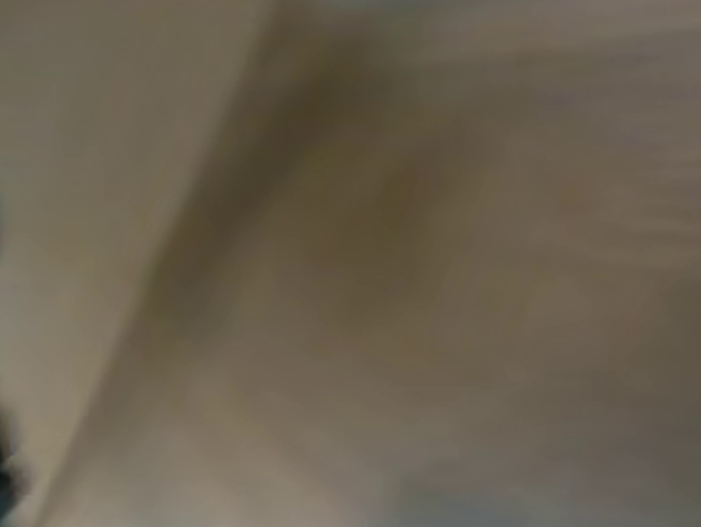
Tell me how far into the scene the spot at pixel (11, 412) sits, measured from the camera. Answer in a sentence. The spot at pixel (11, 412) has a depth from the camera of 95.2 centimeters.
What depth would a depth sensor at the camera report for the spot at pixel (537, 368)? Answer in a sentence. Measured from the camera, the spot at pixel (537, 368) is 34.3 centimeters away.
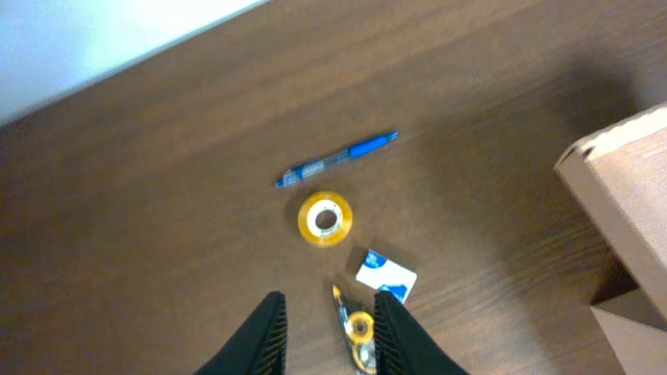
Tell me how far into the scene the spot at pixel (268, 259) sits, measured from the camera. Answer in a sentence. The spot at pixel (268, 259) has a depth from the camera of 36.7 centimeters.
What depth would a depth sensor at the camera report for the spot at pixel (519, 240)? Answer in a sentence. Measured from the camera, the spot at pixel (519, 240) is 33.4 centimeters away.
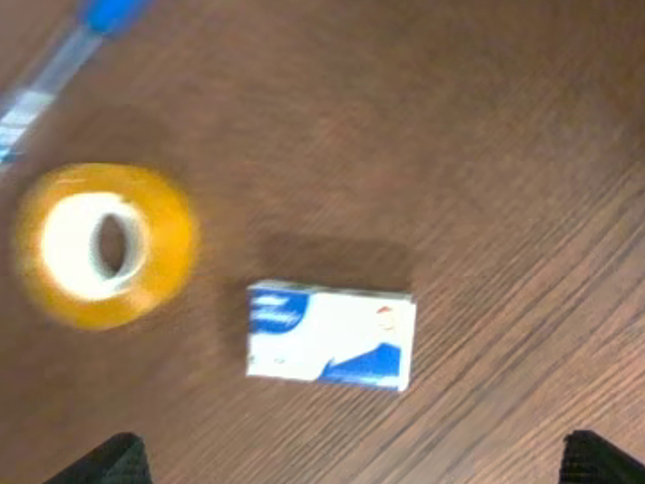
Tell me how far into the scene the spot at pixel (584, 398) sits, measured from the camera. Answer in a sentence. The spot at pixel (584, 398) has a depth from the camera of 18.7 centimeters.
What depth would a depth sensor at the camera report for the spot at pixel (264, 380)? Answer in a sentence. Measured from the camera, the spot at pixel (264, 380) is 21.0 centimeters away.
